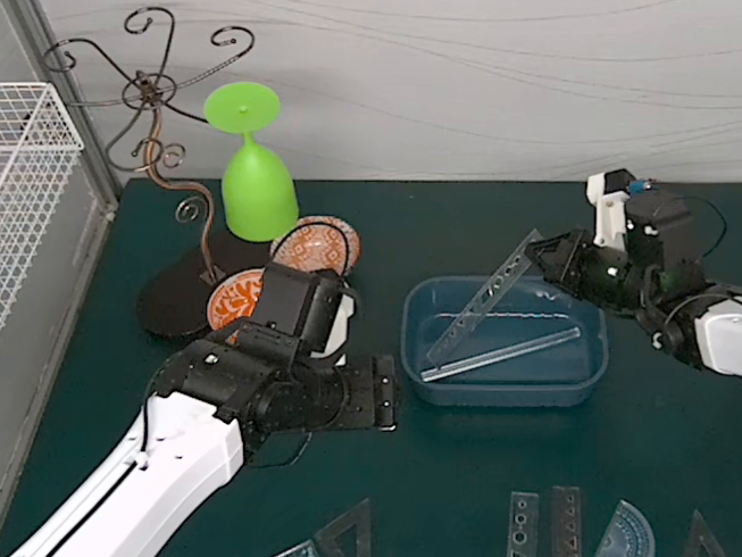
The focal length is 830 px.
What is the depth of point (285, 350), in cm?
62.3
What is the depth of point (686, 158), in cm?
122.8
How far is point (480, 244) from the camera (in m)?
1.133
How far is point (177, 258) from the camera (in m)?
1.121
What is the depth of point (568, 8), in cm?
104.4
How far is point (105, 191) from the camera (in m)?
1.231
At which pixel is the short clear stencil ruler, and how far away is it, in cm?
(522, 530), 90.5 cm
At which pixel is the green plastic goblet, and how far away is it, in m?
(259, 204), 0.921 m
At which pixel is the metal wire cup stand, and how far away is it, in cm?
(175, 298), 107.4 cm
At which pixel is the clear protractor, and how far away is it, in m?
(627, 546), 0.890 m
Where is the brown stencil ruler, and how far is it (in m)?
(567, 500), 0.925 m
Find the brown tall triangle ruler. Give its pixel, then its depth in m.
(348, 539), 0.895 m
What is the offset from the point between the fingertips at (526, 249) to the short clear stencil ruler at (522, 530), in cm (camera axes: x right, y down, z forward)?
-0.9, 30.6, -5.9
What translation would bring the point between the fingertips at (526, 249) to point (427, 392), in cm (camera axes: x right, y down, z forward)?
-11.6, 17.1, 3.2
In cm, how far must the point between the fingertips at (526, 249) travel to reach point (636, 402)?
24.0
